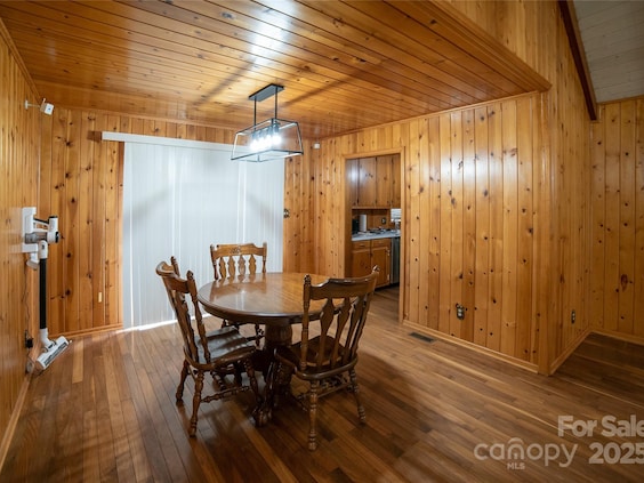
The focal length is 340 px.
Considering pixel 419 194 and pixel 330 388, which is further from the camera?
pixel 419 194

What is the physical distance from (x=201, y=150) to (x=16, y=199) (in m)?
2.00

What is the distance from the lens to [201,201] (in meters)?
3.92

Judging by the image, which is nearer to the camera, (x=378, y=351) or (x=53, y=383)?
(x=53, y=383)

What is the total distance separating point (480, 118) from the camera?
3134mm

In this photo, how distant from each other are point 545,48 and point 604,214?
2.13 m

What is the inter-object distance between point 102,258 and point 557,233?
425cm

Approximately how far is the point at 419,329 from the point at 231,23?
10.6ft

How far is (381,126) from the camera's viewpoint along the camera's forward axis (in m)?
3.97

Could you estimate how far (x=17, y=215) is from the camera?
2155 mm

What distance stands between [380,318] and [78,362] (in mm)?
3048

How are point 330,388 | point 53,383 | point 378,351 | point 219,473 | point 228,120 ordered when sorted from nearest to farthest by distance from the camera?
point 219,473
point 330,388
point 53,383
point 378,351
point 228,120

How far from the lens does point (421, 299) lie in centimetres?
370

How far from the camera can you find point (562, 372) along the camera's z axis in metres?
2.84

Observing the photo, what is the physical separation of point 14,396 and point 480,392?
10.1 ft

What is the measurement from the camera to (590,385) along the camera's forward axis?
2.65 metres

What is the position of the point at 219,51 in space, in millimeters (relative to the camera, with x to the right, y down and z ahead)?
(-642, -1186, 2104)

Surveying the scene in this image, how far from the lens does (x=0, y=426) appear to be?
5.62 feet

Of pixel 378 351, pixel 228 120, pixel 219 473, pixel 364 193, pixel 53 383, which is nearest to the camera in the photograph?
pixel 219 473

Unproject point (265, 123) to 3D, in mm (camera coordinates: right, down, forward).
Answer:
(-468, -969, 2782)

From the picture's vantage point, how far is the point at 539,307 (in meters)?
2.83

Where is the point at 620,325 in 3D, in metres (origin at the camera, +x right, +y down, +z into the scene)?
(3.14, 0.89, 3.68)
